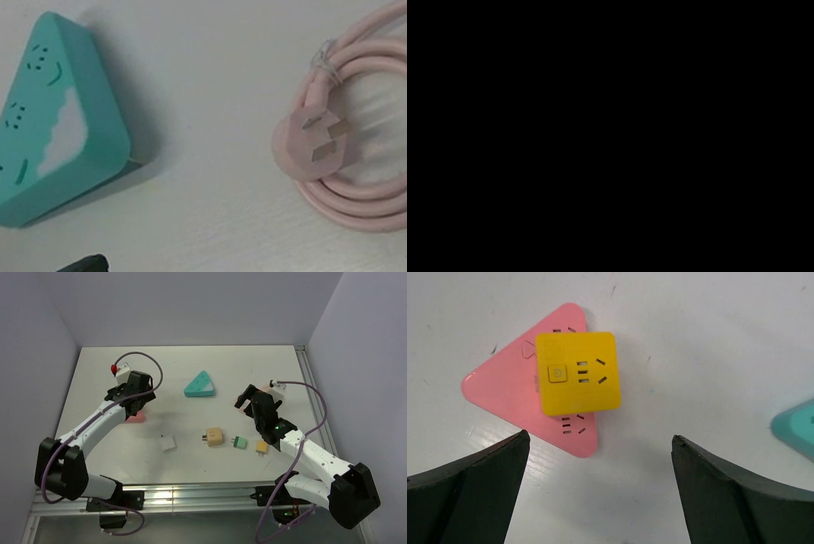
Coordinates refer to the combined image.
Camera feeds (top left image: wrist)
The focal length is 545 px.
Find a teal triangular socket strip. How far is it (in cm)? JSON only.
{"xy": [49, 124], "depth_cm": 33.2}
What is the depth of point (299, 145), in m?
0.267
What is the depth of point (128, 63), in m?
0.372
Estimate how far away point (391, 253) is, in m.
0.273
